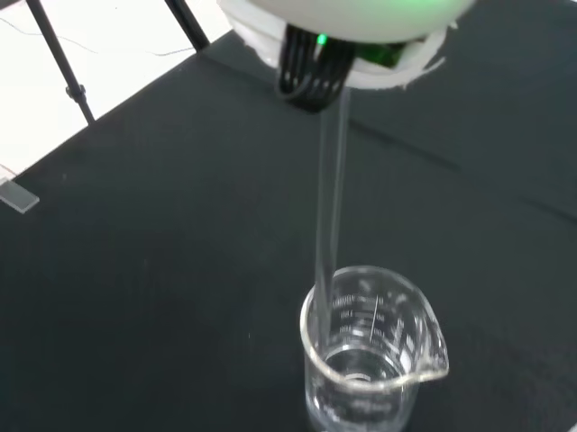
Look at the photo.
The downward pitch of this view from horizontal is 49 degrees.
